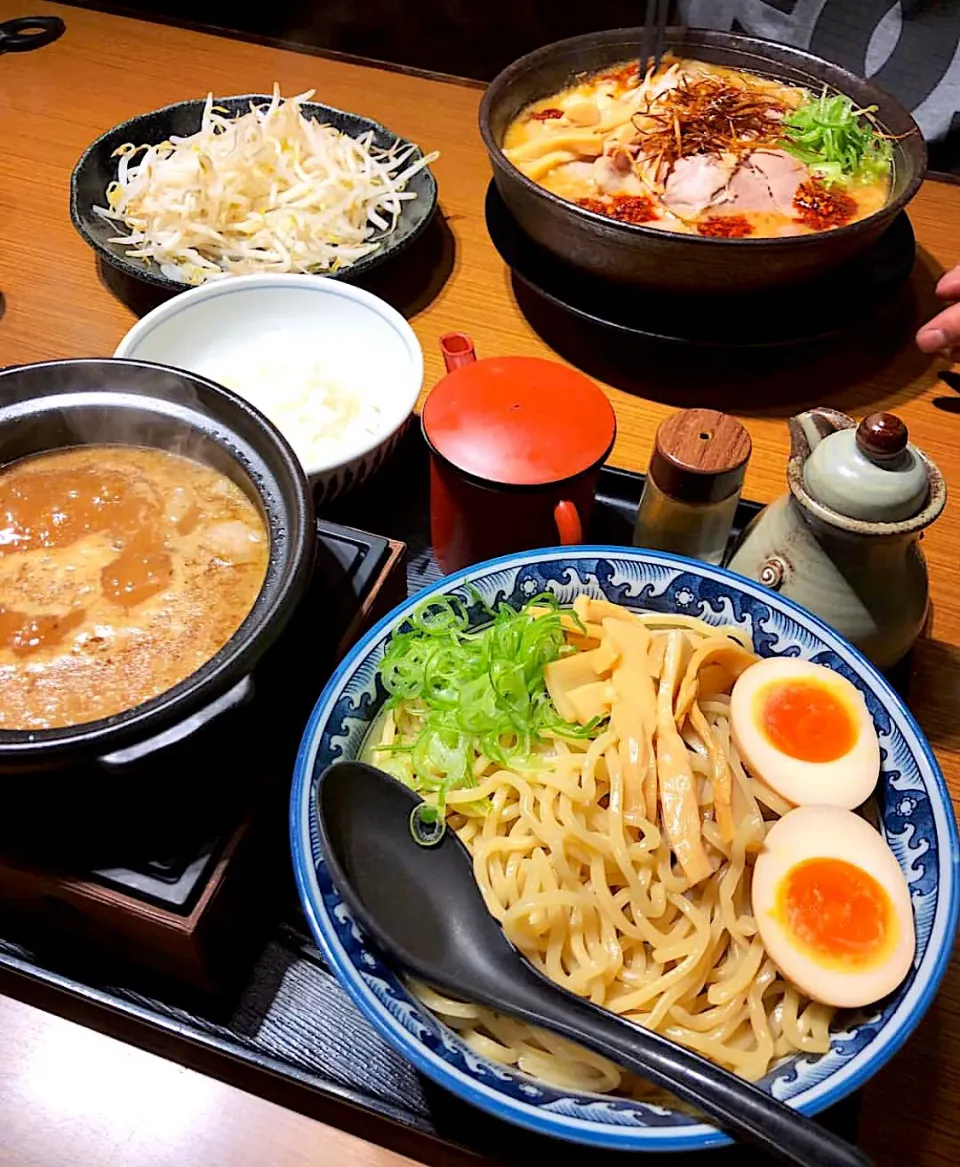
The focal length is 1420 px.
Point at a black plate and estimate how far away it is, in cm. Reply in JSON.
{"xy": [713, 311], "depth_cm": 62.7}
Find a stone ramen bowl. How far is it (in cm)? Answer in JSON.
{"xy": [679, 249], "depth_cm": 59.3}
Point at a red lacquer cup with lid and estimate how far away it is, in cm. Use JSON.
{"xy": [510, 454], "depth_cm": 52.4}
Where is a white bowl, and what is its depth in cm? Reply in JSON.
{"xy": [310, 335], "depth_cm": 64.7}
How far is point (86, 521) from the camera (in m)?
0.50
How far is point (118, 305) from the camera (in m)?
0.69
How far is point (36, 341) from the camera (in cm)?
66.7
